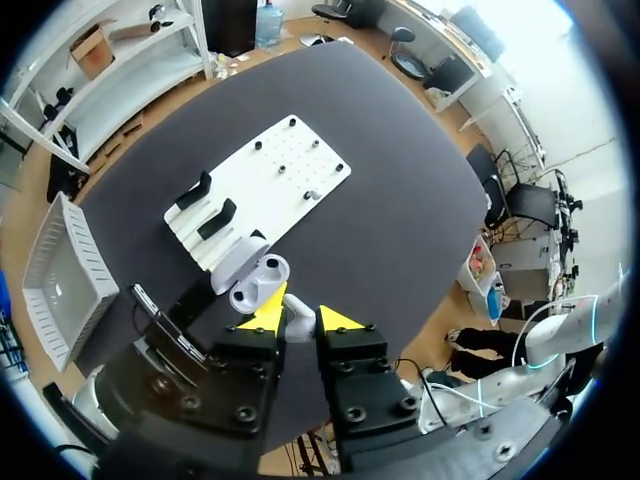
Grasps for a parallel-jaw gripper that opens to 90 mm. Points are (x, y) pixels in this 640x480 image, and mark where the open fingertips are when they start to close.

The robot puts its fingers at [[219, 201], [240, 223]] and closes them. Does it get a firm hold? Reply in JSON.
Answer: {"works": true}

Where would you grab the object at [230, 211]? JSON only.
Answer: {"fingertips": [[211, 212], [228, 232]]}

